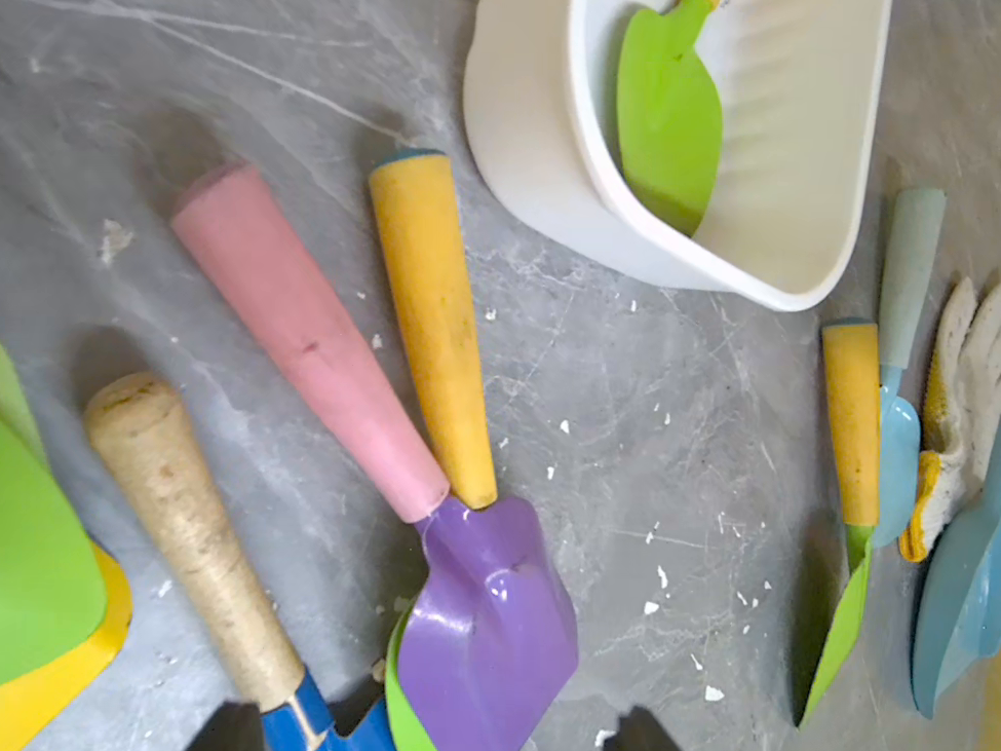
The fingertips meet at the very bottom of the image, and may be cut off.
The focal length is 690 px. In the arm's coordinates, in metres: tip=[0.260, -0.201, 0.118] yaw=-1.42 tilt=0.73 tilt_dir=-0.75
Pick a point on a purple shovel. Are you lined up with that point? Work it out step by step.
Purple shovel: at (486, 624)
Spot straight below the gripper: (203, 562)
Error right in the picture ≈ 0.080 m
Error up in the picture ≈ -0.029 m
Picture right, in the arm's axes = (cos(yaw), sin(yaw)) = (cos(-1.42), sin(-1.42)) = (0.150, -0.989)
Picture up, in the arm's axes = (-sin(yaw), cos(yaw)) = (0.989, 0.150)
Move = error right · picture right + error up · picture up = 0.080 · (0.150, -0.989) + (-0.029) · (0.989, 0.150) = (-0.017, -0.083) m
Goal = tip + move = (0.260, -0.201) + (-0.017, -0.083) = (0.243, -0.284) m
Length of the move = √((-0.017)² + (-0.083)²) = 0.085 m
Lined up (within 0.02 m)? 0.085 ≥ 0.02, so no
